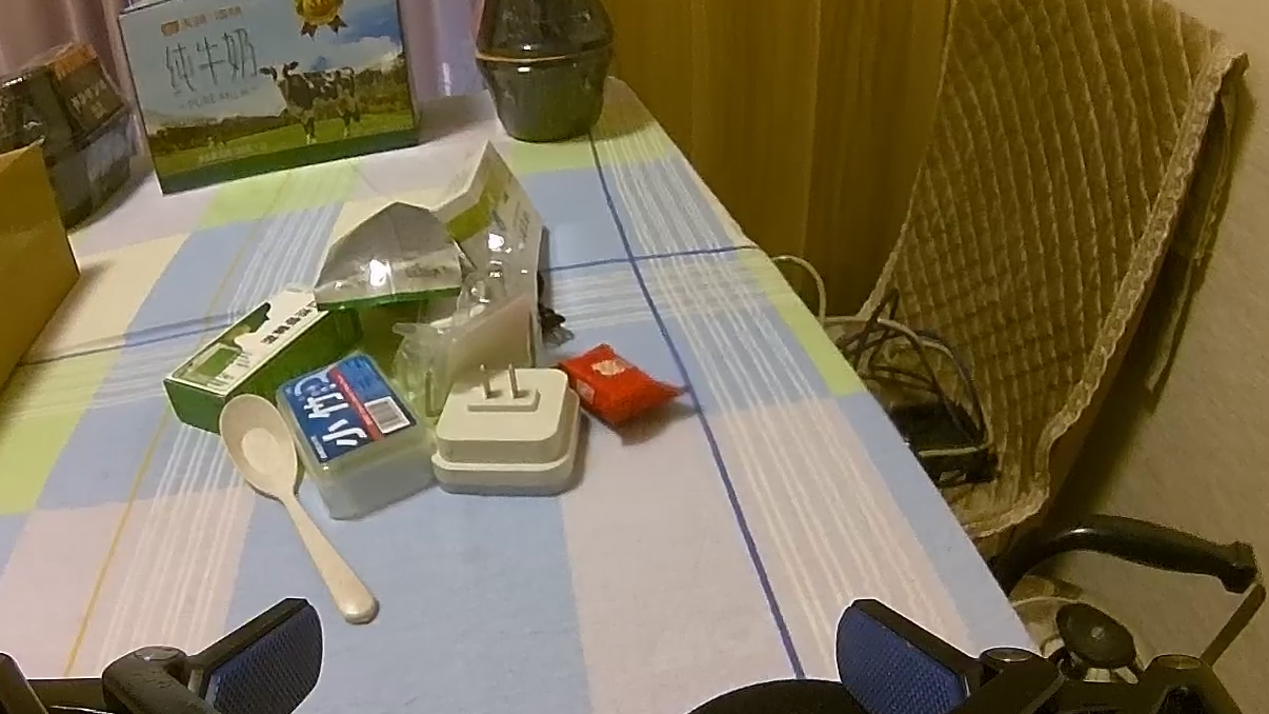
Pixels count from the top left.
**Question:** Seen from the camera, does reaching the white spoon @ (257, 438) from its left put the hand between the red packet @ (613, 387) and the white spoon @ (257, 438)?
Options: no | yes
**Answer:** no

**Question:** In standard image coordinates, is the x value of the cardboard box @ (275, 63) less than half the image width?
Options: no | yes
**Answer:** yes

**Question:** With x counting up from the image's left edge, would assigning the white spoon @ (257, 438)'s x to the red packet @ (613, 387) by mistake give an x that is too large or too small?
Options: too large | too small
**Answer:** too small

